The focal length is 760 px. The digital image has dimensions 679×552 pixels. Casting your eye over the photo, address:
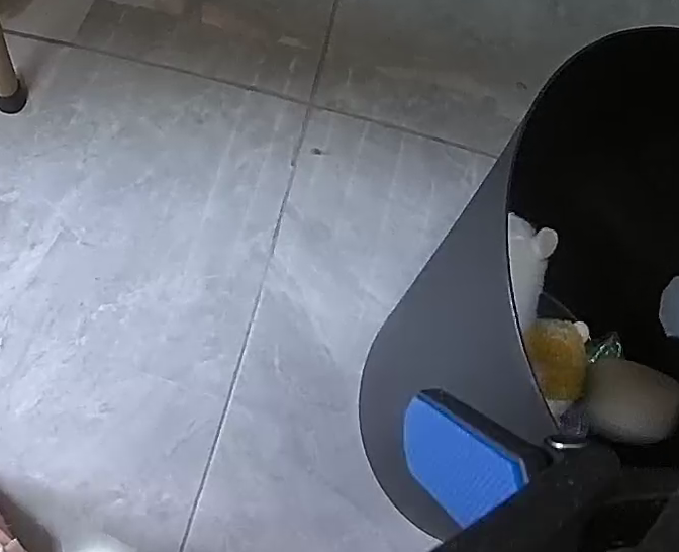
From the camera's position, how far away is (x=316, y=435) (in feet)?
1.598

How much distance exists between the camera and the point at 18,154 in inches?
20.08

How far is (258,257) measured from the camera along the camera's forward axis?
20.38 inches

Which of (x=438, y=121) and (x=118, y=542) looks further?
(x=438, y=121)

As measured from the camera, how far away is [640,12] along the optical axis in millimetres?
662

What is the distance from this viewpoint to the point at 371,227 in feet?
1.770

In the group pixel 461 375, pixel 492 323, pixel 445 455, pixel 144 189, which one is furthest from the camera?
pixel 144 189

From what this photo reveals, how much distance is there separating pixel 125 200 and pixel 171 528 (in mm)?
228

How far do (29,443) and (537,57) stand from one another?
50.2cm

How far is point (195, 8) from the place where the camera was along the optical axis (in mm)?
575

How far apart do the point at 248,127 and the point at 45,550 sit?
0.330m

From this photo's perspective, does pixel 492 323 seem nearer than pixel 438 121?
Yes

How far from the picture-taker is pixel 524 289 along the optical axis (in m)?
0.419

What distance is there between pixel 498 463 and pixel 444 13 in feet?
1.862

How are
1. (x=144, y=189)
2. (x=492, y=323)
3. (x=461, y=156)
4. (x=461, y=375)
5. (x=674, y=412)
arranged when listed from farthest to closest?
(x=461, y=156), (x=144, y=189), (x=674, y=412), (x=461, y=375), (x=492, y=323)

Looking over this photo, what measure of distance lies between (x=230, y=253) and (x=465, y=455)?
1.343 ft

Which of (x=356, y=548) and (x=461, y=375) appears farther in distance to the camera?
(x=356, y=548)

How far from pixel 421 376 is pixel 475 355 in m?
0.075

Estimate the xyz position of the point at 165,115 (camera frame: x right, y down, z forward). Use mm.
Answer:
(-128, -119, 540)

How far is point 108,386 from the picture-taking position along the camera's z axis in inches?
18.56

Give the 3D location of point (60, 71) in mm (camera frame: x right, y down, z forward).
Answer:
(-212, -158, 537)

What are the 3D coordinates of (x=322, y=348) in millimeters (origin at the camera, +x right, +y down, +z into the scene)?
(-10, 48, 506)

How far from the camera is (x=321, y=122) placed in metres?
0.561
